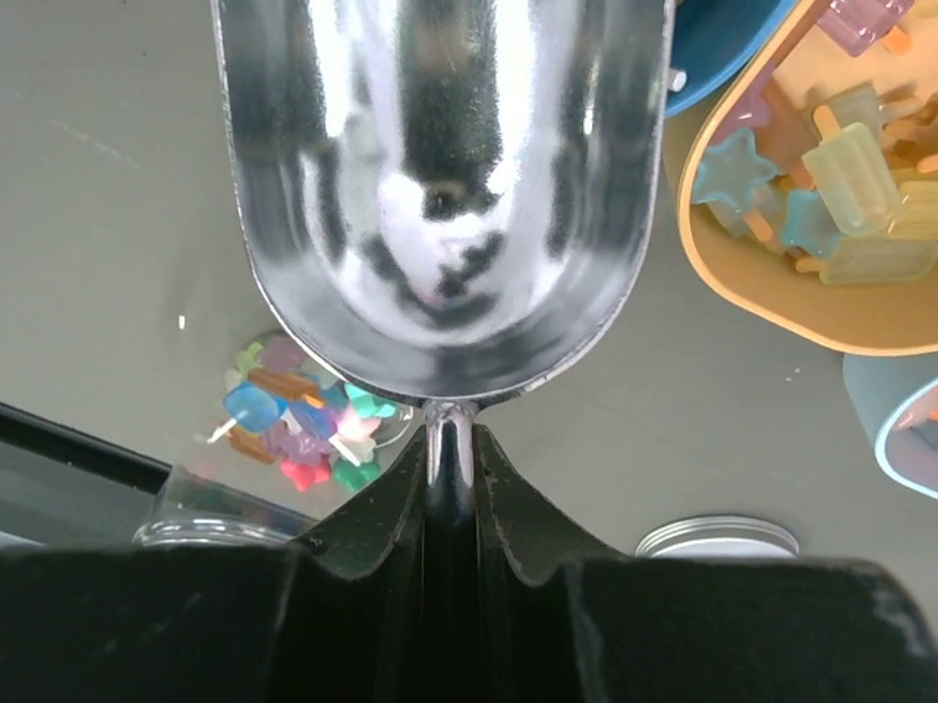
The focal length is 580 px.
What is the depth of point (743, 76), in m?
0.112
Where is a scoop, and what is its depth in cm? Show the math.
Position in the image: (444, 160)
Edge pixels: (251, 262), (641, 262)
Span in pixels = 641 - 251 = 390 px
Physical span: about 6.6 cm
Depth = focal length * physical span / span in pixels = 580 * 6.6 / 390 = 9.8 cm
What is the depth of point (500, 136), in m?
0.091
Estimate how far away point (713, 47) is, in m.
0.114
